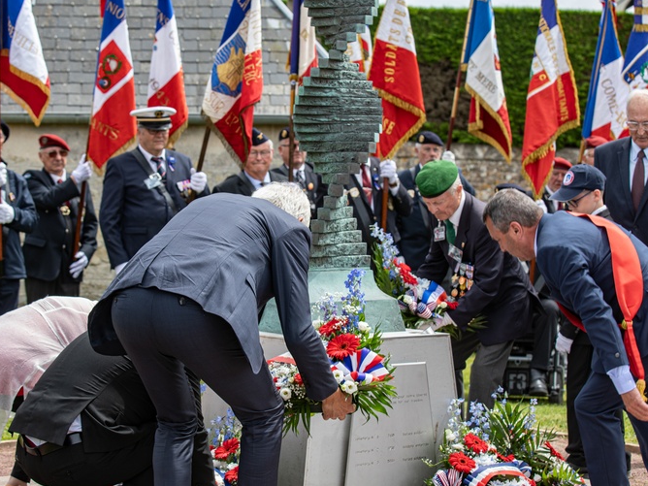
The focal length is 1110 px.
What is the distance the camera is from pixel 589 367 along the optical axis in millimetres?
6547

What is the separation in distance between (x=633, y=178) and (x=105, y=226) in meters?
4.03

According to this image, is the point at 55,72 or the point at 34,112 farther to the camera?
the point at 55,72

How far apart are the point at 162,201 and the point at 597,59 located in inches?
191

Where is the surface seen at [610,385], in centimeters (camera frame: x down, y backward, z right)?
(67, -523, 134)

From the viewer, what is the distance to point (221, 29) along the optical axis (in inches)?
583

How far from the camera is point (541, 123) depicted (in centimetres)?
1066

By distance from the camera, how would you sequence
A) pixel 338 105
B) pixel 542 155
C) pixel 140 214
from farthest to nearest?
pixel 542 155 > pixel 140 214 > pixel 338 105

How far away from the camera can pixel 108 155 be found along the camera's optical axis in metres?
9.79

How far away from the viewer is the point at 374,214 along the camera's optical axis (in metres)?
9.45

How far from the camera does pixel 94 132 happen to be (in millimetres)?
9828

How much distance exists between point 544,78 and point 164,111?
3944 mm

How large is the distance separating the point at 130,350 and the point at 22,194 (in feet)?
17.0

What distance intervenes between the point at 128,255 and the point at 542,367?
3.70 metres

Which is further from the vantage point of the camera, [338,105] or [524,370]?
[524,370]

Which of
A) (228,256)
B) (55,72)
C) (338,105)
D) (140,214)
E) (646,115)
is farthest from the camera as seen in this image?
(55,72)

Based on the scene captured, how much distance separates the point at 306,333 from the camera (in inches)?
174

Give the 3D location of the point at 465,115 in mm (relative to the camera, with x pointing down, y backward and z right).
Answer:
(-2203, -19305, 2444)

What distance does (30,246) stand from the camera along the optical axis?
9.61m

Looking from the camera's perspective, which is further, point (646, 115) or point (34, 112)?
point (34, 112)

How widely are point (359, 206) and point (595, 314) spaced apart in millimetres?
4313

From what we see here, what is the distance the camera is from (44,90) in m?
9.29

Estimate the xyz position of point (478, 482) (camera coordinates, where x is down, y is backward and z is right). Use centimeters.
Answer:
(114, -530, 73)
